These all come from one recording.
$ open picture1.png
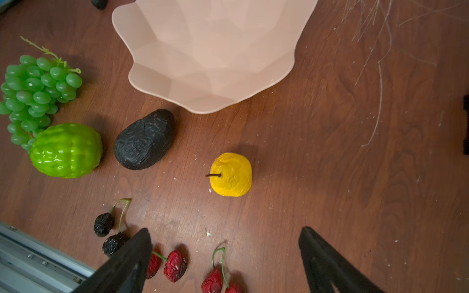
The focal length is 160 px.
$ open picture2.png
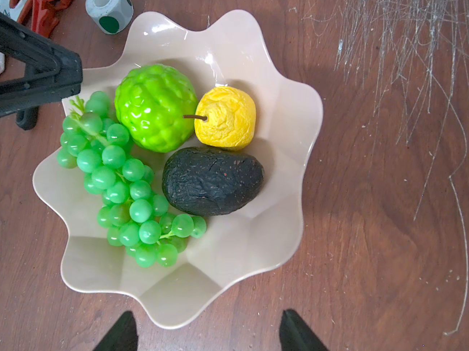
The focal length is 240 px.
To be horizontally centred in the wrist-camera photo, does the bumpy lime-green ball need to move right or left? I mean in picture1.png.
right
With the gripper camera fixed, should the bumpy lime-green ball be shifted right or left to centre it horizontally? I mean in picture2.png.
right
